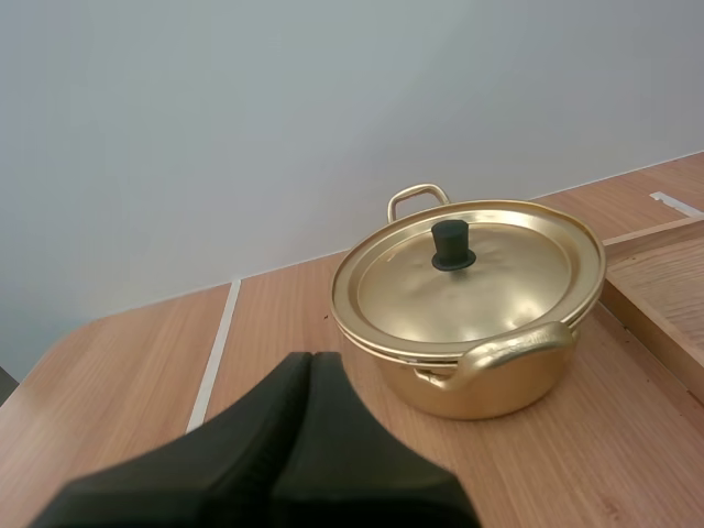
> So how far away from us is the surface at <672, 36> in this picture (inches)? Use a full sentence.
The z-distance from the camera to the surface at <672, 36> is 15.8 in.
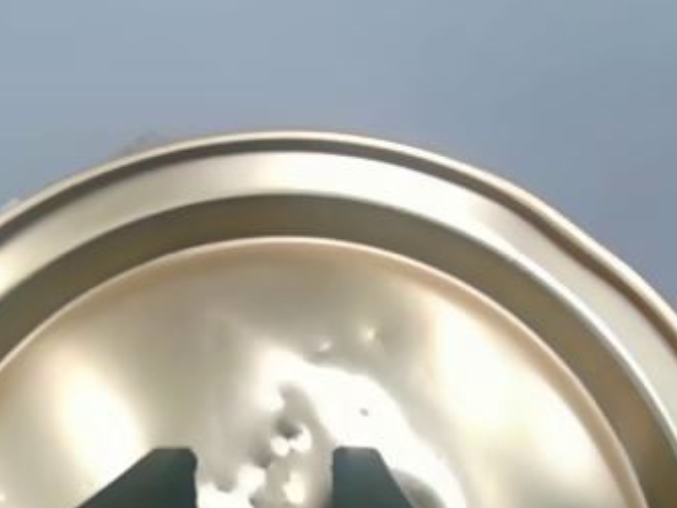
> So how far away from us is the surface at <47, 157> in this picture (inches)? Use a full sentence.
The z-distance from the camera to the surface at <47, 157> is 10.3 in.
